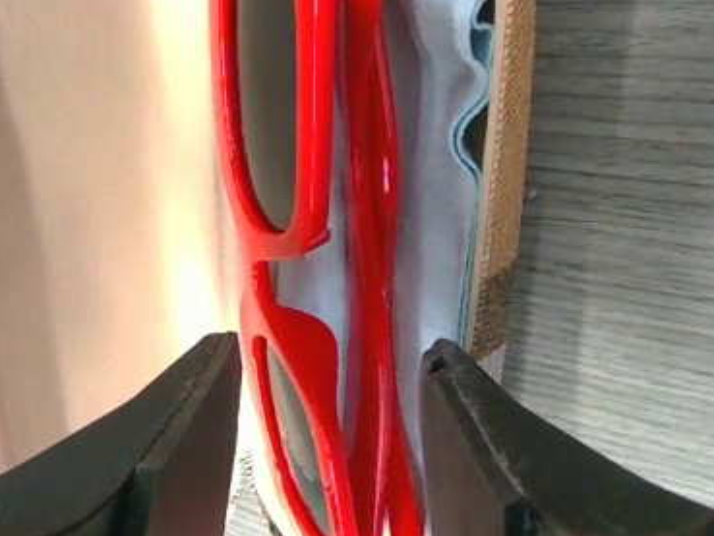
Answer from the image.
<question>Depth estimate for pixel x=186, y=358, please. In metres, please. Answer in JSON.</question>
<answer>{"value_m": 0.131}</answer>
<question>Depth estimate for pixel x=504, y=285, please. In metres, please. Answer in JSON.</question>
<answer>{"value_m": 0.143}</answer>
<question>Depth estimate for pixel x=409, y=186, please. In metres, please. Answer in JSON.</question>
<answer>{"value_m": 0.139}</answer>
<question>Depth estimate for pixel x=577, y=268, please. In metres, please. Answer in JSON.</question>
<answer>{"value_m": 0.156}</answer>
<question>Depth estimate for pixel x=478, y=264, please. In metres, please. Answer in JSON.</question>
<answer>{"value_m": 0.137}</answer>
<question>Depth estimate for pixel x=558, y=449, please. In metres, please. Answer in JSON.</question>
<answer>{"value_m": 0.094}</answer>
